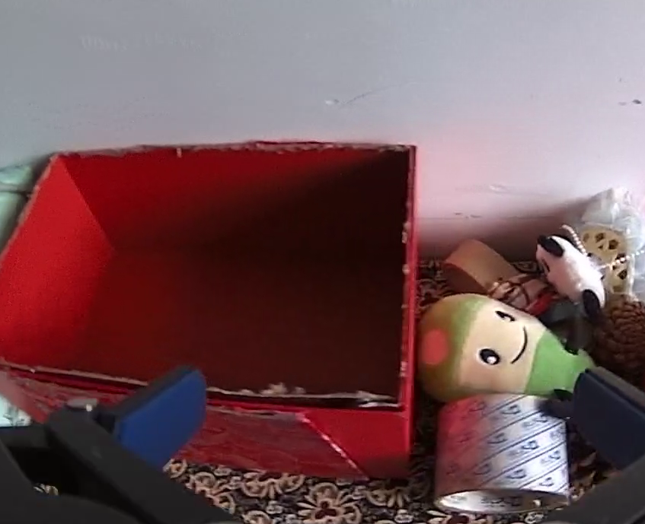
- Is the camera more than 80 centimetres away from the red box @ (208, 322)?
(A) Yes
(B) No
- B
- Is the camera more than 20 centimetres away from pixel (528, 138)?
(A) Yes
(B) No
- A
- Is the camera more than 20 centimetres away from pixel (615, 272)?
(A) No
(B) Yes
- B
- Is the camera more than 20 centimetres away from pixel (570, 227)?
(A) Yes
(B) No
- A
